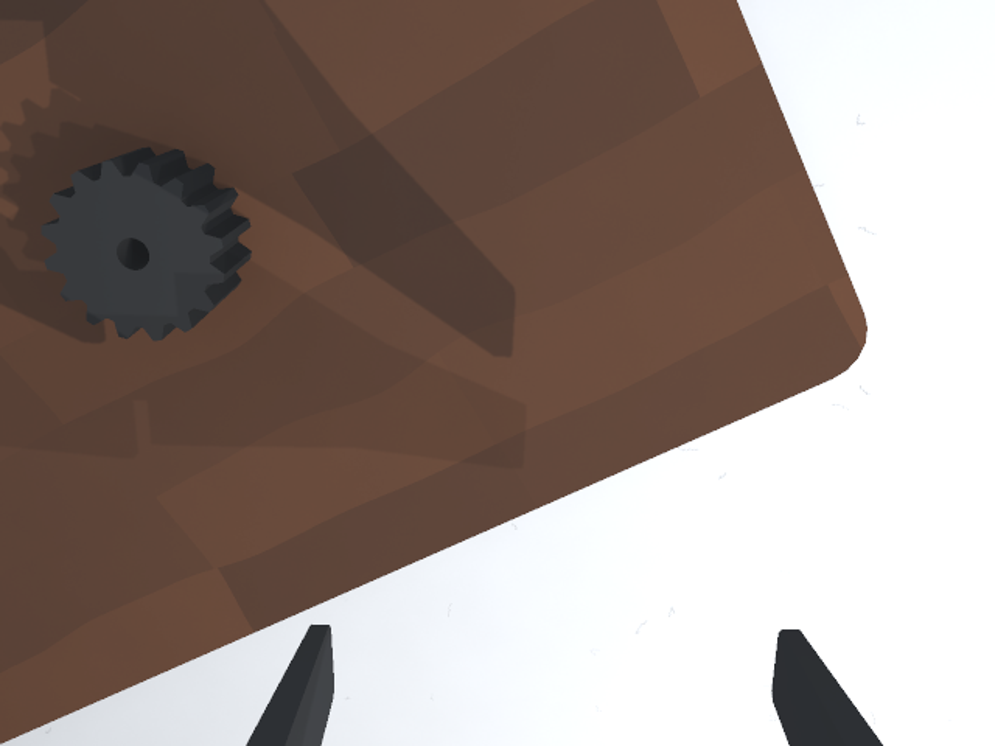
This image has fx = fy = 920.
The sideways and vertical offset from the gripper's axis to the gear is 8.9 centimeters to the left and 7.6 centimeters up.
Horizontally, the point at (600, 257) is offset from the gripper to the right.
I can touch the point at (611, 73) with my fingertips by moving 1.5 centimeters to the right, 11.1 centimeters up and 7.6 centimeters forward.
